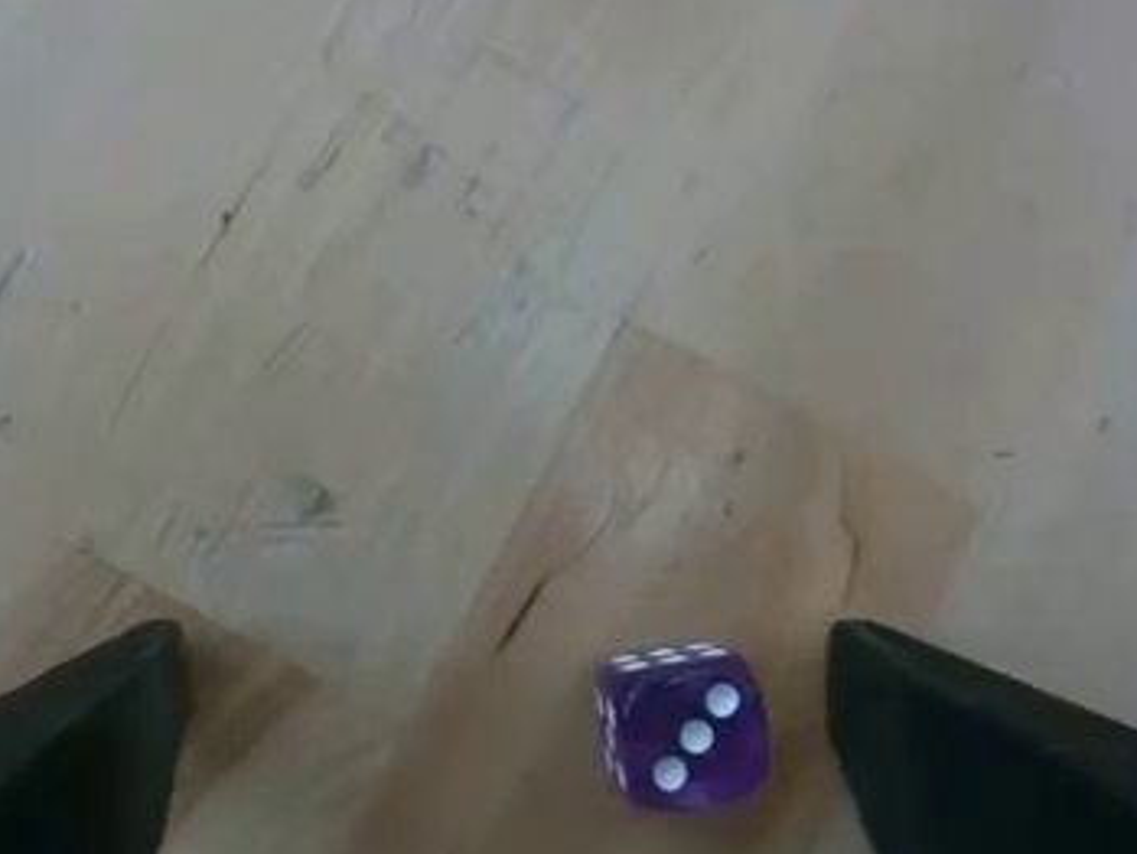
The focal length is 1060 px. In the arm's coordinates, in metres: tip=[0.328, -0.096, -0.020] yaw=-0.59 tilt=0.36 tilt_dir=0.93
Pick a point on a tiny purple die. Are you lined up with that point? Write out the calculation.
Tiny purple die: at (682, 731)
Going straight down, the gripper lands at: (514, 659)
Gap right in the picture ~ 0.015 m
Gap up in the picture ~ -0.004 m
Picture right, in the arm's axes = (cos(yaw), sin(yaw)) = (cos(-0.59), sin(-0.59)) = (0.831, -0.556)
Picture up, in the arm's axes = (-sin(yaw), cos(yaw)) = (0.556, 0.831)
Move = gap right * picture right + gap up * picture up = 0.015 * (0.831, -0.556) + (-0.004) * (0.556, 0.831) = (0.010, -0.012) m
Target = tip + move = (0.328, -0.096) + (0.010, -0.012) = (0.338, -0.108) m
Distance to move = sqrt(0.010**2 + (-0.012)**2) = 0.016 m
Lined up (within 0.02 m)? 0.016 < 0.02, so yes
